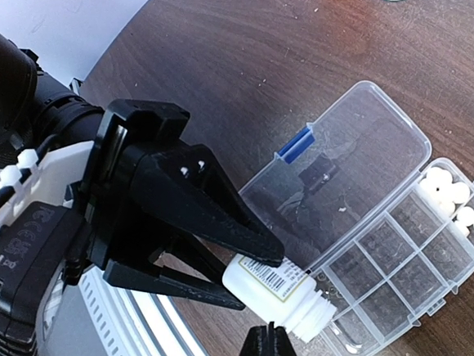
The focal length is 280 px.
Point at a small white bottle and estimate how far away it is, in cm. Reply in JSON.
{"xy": [281, 293], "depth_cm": 12.3}
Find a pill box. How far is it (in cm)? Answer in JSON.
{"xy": [339, 195], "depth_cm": 18.1}
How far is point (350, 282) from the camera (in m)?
0.163
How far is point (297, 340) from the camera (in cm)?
16.9
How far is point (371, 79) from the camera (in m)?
0.190
